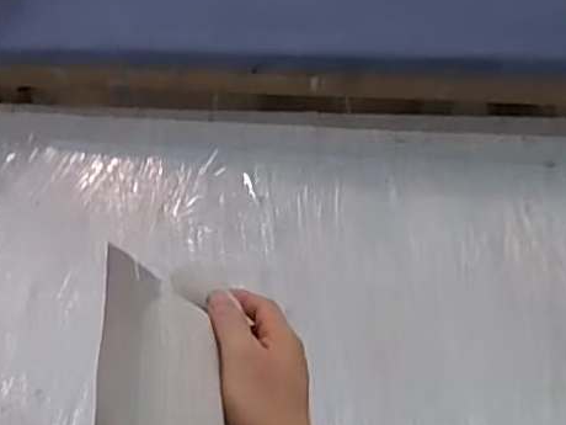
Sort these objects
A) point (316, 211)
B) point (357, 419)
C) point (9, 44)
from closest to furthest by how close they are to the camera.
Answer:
1. point (357, 419)
2. point (316, 211)
3. point (9, 44)

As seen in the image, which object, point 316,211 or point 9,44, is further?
point 9,44

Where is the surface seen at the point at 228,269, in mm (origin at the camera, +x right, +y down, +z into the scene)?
(-87, 88, 1102)

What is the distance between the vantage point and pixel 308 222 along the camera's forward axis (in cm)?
117.8

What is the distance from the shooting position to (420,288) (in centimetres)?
109.1

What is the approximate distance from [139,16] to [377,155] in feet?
2.556

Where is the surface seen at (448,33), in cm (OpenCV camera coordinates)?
(34.5, -38.2, 162.1)

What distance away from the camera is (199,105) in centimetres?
141.1

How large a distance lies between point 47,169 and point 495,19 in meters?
0.952

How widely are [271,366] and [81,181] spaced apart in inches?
32.79

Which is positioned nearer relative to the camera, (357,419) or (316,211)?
(357,419)

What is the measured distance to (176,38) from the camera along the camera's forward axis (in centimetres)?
175.0

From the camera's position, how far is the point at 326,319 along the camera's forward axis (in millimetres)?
1046

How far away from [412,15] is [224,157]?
0.628m

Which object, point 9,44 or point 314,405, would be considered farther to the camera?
point 9,44

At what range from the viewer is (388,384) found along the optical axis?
38.14 inches

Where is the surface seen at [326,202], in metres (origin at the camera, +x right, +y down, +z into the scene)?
(0.067, -0.015, 1.208)

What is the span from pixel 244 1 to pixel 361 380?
1058mm

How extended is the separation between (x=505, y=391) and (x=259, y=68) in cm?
73.1

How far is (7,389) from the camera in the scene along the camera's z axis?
945 mm

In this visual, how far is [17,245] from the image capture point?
1.138m

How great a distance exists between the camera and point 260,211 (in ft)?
3.894

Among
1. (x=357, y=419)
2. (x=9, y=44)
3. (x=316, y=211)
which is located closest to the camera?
(x=357, y=419)
